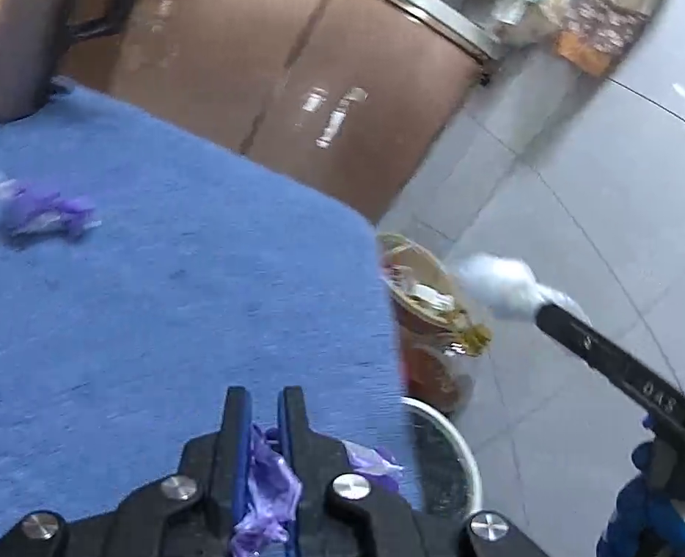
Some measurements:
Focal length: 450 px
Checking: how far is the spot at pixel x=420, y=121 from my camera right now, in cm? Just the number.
117.9
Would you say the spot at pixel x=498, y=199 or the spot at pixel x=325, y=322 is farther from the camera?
spot at pixel x=498, y=199
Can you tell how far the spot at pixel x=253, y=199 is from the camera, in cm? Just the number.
44.7
